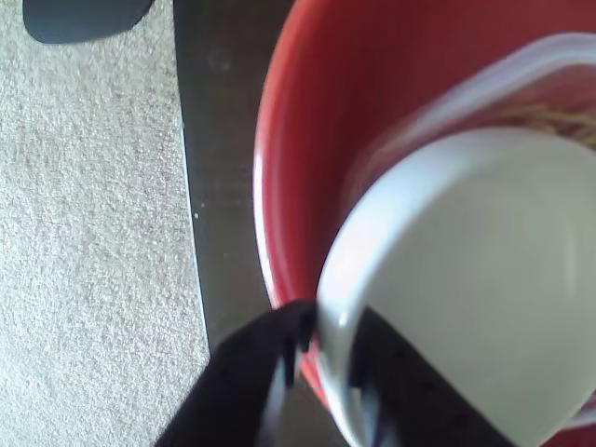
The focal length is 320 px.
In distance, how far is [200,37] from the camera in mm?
154

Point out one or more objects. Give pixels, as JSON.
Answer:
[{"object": "white bowl", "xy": [484, 280]}, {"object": "red bowl", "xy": [307, 140]}]
